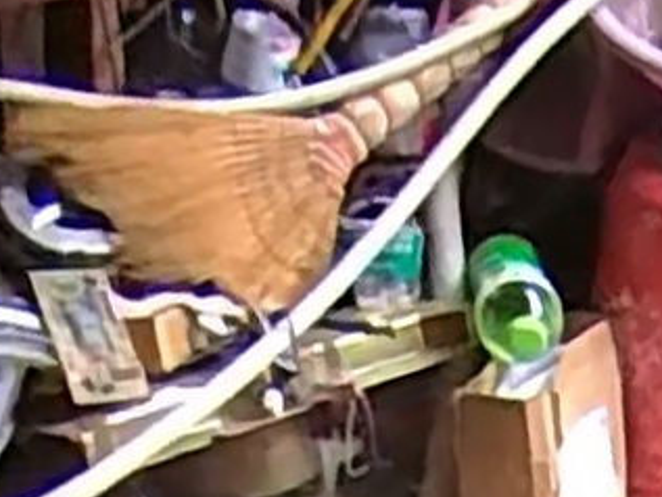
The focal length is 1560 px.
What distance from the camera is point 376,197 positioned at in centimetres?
135.1

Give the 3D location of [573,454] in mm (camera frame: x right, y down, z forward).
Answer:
(187, 159, 1196)

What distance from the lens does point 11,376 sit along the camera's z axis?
1.116 metres

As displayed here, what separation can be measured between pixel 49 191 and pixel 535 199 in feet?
1.428

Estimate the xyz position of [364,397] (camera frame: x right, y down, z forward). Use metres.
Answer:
(0.026, 0.118, 1.230)

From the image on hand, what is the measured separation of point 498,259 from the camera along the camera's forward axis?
1.293m

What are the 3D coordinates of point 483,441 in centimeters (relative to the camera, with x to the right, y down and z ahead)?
(11.5, 14.6, 117.4)

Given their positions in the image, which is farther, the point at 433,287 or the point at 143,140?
the point at 433,287

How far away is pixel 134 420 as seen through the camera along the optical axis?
3.641ft

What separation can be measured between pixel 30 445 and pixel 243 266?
0.746ft

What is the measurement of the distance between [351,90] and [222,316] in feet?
0.716

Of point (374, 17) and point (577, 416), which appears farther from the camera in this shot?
point (374, 17)

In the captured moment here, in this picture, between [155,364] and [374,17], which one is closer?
[155,364]

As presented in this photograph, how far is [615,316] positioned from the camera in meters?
1.283

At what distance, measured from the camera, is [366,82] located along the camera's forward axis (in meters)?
1.303

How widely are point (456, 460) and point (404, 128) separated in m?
0.299

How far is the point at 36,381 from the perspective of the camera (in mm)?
1122

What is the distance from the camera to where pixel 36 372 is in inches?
44.02

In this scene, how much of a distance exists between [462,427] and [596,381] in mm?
147

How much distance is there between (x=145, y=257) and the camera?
47.22 inches

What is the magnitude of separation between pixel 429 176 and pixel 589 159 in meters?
0.175
